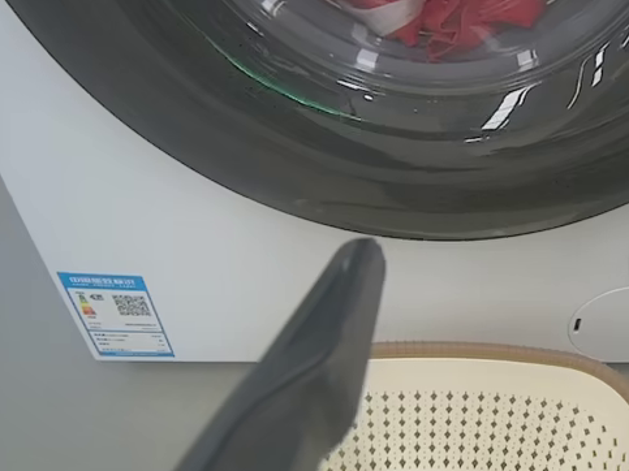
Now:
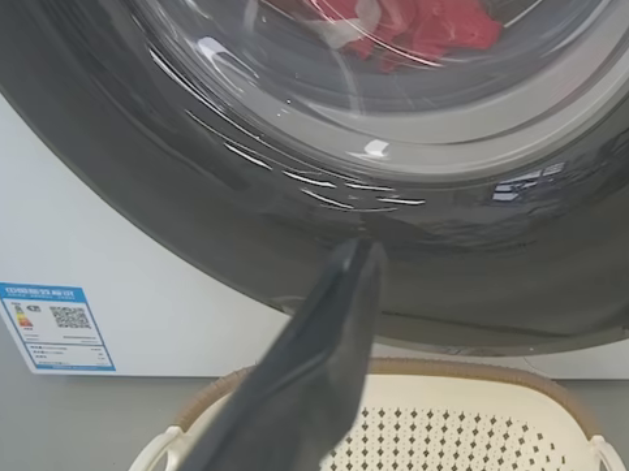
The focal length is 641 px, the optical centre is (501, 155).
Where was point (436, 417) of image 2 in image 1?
[486, 399]
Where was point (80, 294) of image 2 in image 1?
[140, 282]
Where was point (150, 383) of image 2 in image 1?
[207, 367]
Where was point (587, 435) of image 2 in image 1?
out of view
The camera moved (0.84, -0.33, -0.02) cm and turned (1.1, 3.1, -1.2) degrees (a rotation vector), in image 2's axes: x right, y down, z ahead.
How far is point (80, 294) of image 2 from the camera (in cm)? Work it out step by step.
Same point in image 1: (140, 282)
Lens distortion: small
Without the rotation = (140, 282) rotated by (-1.1, -3.1, 1.2) degrees = (88, 291)
Shift in x = 88 − 80 = 8 px, too small to triangulate
Depth ≈ 51.0 cm
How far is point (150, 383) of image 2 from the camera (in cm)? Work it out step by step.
Same point in image 1: (207, 367)
Lens distortion: small
Without the rotation = (207, 367) rotated by (-1.1, -3.1, 1.2) degrees = (157, 380)
Shift in x = 157 − 150 = 7 px, too small to triangulate
Depth ≈ 59.8 cm
